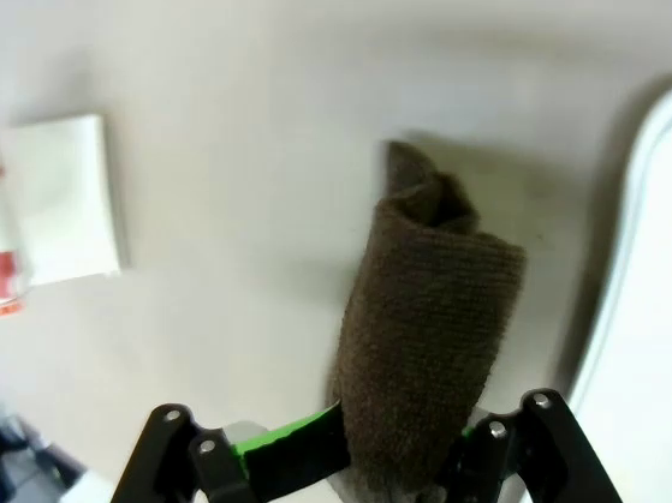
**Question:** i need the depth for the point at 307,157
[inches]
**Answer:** about 8.3 in

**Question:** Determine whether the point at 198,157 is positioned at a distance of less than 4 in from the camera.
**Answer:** no

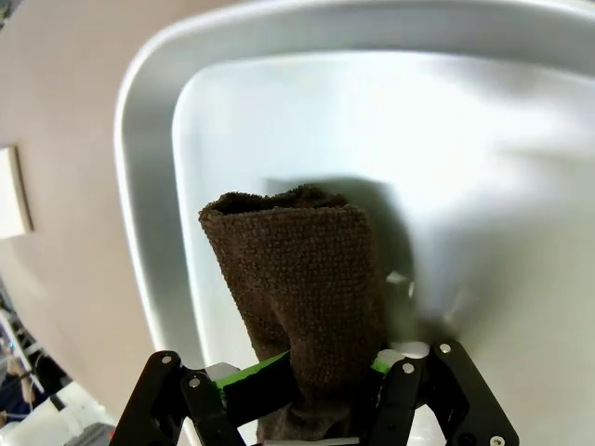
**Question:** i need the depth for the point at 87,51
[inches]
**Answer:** about 6.8 in

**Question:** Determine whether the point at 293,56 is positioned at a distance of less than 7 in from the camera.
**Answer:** yes

